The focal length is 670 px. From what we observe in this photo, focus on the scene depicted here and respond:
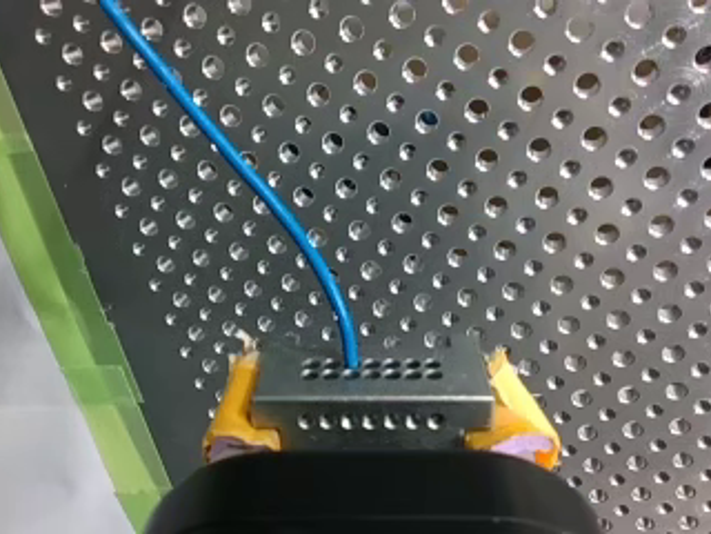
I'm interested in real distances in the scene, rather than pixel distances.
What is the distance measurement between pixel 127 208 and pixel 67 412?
0.148 metres

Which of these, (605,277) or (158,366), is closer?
(605,277)

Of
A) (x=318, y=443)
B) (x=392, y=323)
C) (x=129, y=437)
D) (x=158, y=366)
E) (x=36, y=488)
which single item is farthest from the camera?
(x=36, y=488)

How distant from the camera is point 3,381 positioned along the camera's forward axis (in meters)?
0.397

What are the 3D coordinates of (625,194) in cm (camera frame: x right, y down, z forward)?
(10.5, -2.8, 26.1)

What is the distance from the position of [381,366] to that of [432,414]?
15 millimetres

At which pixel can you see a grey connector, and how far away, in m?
[372,379], 0.126 m

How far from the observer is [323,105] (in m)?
0.272

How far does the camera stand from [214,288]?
0.328 metres

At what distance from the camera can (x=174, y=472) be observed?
1.289 ft

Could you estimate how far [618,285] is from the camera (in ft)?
0.914

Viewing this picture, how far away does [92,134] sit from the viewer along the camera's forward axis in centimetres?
30.2

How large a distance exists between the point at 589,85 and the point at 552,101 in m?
0.015

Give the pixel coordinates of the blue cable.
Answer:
(252, 179)

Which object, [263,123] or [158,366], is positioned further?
[158,366]

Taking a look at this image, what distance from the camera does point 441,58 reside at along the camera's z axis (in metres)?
0.254

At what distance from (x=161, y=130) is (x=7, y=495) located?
0.989 ft

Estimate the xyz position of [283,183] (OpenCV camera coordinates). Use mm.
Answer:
(-31, -36, 291)

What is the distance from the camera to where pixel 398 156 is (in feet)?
0.900
